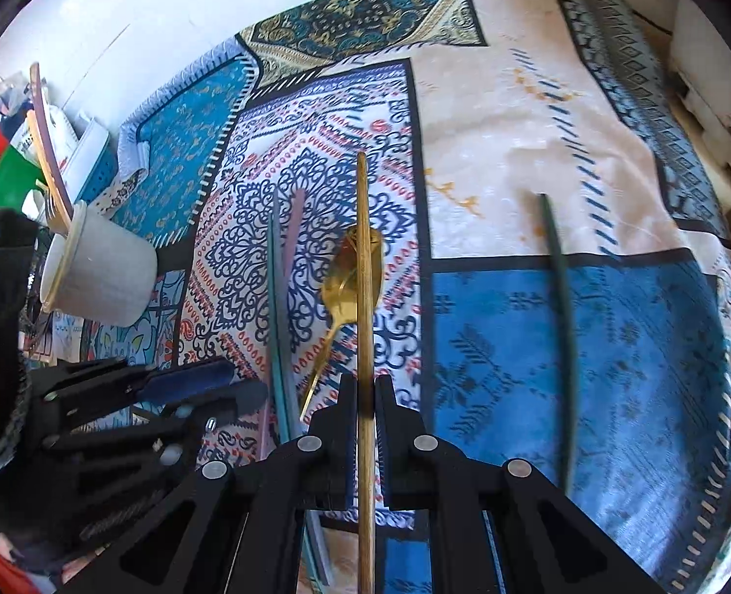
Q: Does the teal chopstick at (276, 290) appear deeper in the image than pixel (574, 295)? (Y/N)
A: Y
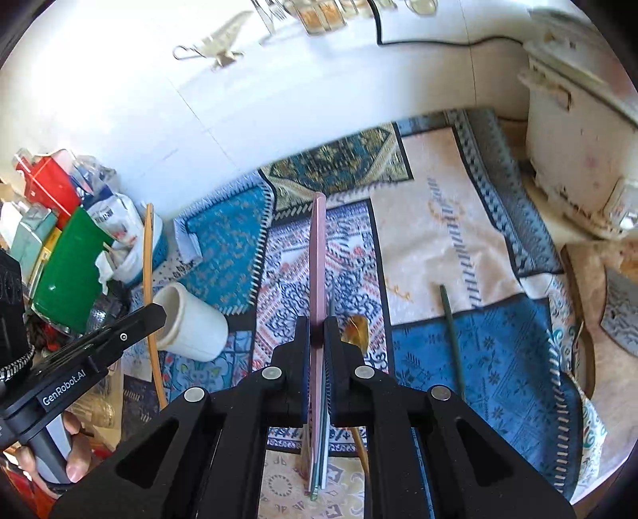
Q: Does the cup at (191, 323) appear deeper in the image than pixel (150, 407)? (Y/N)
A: N
